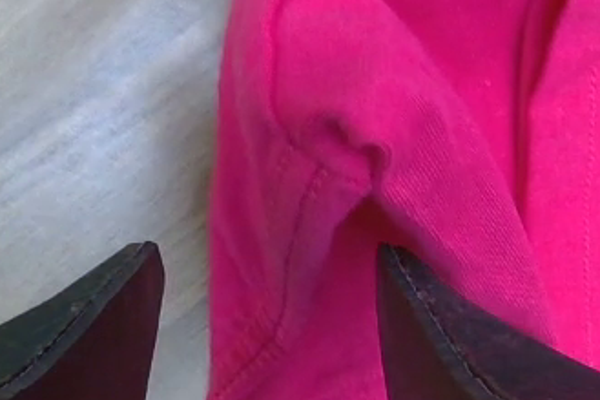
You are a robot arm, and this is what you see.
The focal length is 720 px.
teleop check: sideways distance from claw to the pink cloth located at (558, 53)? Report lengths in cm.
6.6 cm to the right
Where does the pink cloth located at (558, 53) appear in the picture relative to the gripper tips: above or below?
above
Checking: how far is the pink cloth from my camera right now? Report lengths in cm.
~16.1 cm
